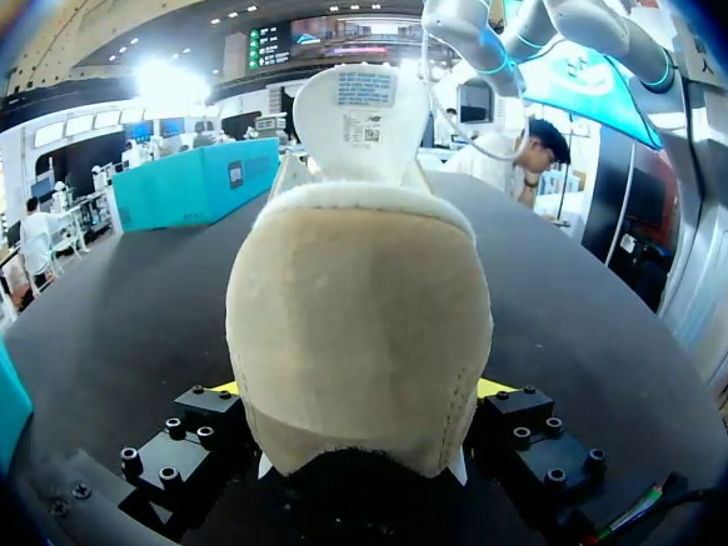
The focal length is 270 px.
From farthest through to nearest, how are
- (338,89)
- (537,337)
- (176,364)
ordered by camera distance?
(537,337) → (176,364) → (338,89)

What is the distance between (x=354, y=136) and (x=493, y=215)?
0.409 m

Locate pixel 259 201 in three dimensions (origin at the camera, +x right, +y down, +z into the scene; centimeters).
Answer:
(-22.4, -15.3, 52.4)

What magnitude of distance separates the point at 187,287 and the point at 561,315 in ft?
1.214

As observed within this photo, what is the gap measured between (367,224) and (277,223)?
18 millimetres

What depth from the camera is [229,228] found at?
387 mm

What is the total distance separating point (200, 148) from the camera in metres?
0.341

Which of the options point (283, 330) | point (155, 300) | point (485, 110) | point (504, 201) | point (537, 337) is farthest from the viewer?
point (485, 110)

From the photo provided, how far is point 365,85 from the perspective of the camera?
11.0cm

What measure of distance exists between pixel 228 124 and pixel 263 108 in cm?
94.9

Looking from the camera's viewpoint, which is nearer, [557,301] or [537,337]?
[537,337]

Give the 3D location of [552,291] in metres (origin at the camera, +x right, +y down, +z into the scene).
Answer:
(0.197, 0.019, 0.226)

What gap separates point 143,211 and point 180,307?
37.7 centimetres

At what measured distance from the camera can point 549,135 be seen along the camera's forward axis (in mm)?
822

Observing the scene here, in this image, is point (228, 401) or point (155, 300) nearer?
point (228, 401)

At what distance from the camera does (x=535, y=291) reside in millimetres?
227

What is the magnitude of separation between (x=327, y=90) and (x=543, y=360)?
21.7cm

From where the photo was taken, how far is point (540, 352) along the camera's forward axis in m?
0.157

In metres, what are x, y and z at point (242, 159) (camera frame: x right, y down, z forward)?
(-0.257, -0.240, 0.479)

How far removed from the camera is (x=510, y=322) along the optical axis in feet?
0.619

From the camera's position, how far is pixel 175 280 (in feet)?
0.803

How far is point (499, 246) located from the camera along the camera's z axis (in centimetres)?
32.1

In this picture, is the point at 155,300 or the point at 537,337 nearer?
the point at 537,337
